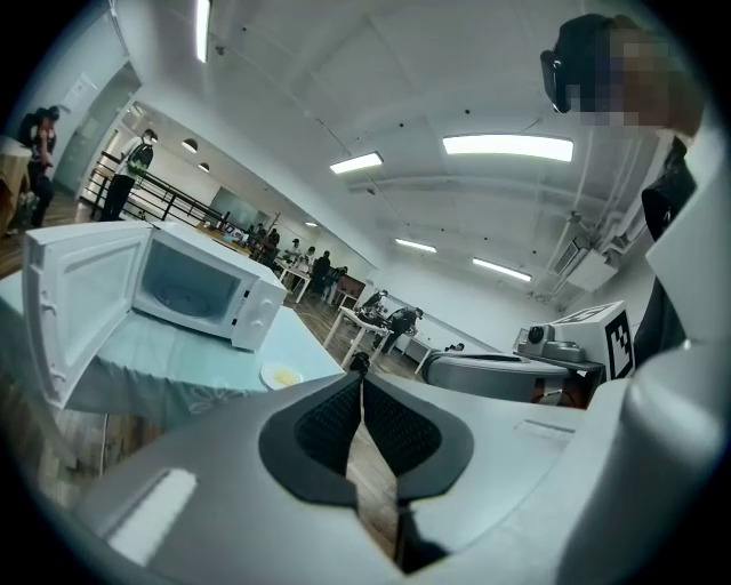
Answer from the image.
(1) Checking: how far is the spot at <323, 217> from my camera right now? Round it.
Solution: 420 centimetres
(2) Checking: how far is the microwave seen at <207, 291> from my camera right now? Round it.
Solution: 52 centimetres
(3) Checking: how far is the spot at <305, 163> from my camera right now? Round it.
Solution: 327 centimetres
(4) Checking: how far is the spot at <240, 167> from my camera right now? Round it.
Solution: 258 centimetres
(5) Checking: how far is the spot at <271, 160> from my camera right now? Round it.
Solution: 281 centimetres
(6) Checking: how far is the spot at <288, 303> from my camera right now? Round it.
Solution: 370 centimetres
